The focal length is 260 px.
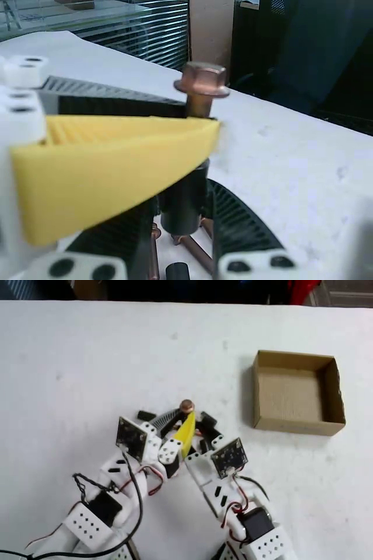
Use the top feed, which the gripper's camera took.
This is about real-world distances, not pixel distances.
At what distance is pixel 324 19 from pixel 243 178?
0.761 ft

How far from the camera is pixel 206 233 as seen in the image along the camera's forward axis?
22.3 centimetres

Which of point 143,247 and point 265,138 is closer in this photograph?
point 143,247

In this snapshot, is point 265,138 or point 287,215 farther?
point 265,138

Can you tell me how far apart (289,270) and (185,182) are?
5.0cm

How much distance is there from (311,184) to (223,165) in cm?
9.4

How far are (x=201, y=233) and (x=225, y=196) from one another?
0.124 m

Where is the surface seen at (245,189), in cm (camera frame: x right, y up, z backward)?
(6.4, -5.4, -27.2)

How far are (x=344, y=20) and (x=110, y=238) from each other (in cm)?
37.2

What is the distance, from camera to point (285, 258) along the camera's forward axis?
0.258 ft

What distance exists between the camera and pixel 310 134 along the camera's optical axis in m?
0.354

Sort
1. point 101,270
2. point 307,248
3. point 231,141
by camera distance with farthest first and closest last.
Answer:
point 231,141 > point 307,248 > point 101,270

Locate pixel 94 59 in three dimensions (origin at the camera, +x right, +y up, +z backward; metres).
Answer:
(-0.176, 0.152, -0.524)

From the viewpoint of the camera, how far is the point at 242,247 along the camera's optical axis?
0.083 metres

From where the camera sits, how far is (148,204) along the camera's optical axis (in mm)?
109

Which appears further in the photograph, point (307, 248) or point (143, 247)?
point (307, 248)

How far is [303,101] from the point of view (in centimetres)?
39.4

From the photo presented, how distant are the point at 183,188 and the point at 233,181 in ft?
0.584

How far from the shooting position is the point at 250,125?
1.205ft

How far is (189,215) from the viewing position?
119 mm

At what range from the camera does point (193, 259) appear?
0.673 ft

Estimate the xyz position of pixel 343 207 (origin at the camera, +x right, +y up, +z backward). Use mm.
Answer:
(157, -68, -260)

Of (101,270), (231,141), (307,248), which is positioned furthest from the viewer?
(231,141)
